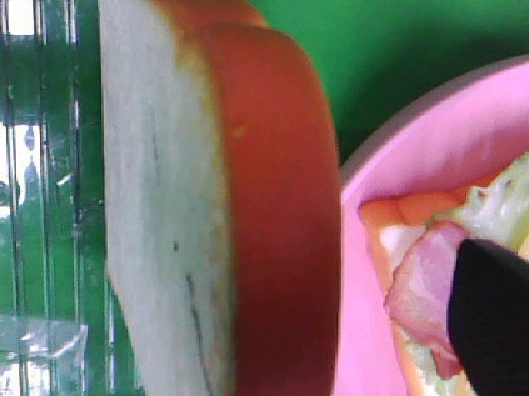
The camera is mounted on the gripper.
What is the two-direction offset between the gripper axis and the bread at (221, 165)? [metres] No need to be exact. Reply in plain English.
To point right at the bread at (221, 165), I need to shift 0.00 m right and 0.03 m up.
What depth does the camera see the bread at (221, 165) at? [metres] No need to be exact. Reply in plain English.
Relative to the camera, the bread at (221, 165) sits at a depth of 0.09 m.
